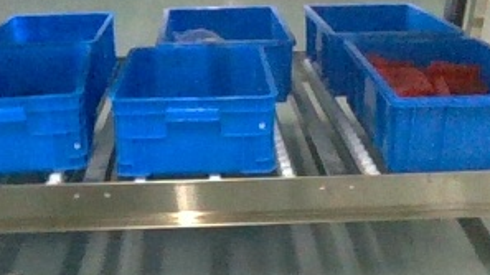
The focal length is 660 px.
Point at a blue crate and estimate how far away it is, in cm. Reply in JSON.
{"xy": [167, 132], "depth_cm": 127.1}
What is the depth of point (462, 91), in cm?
156.6
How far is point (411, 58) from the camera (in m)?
1.689
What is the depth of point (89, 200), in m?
1.250
